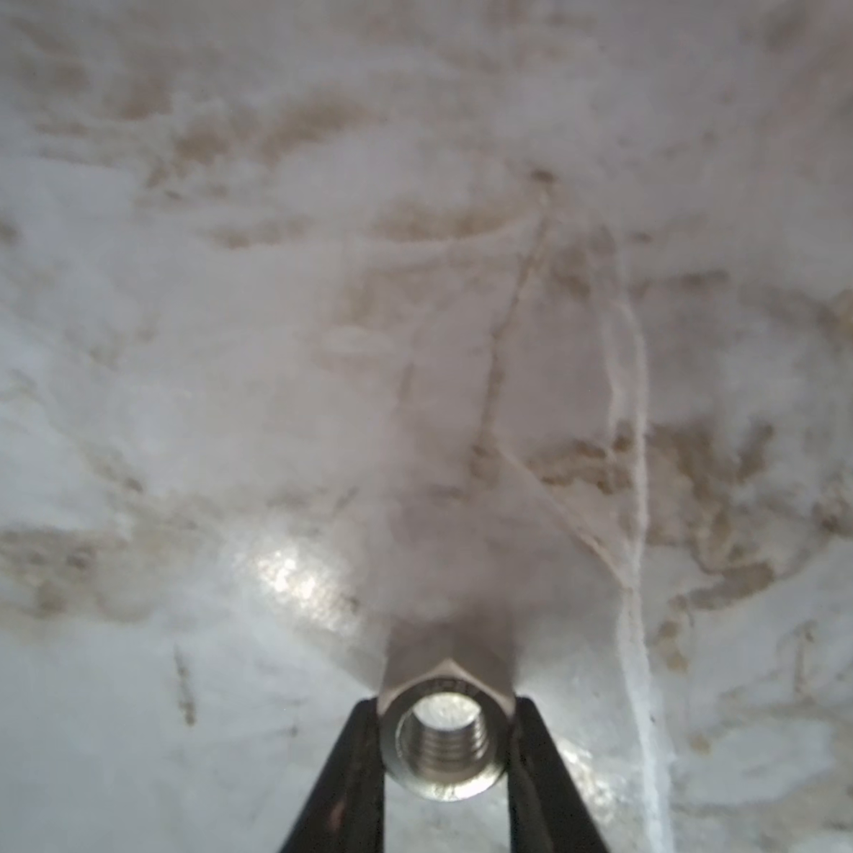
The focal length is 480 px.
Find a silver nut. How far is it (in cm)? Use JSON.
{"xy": [442, 736], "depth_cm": 9.0}
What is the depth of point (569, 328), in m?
0.087
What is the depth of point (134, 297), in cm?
8.8
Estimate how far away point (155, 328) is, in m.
0.089
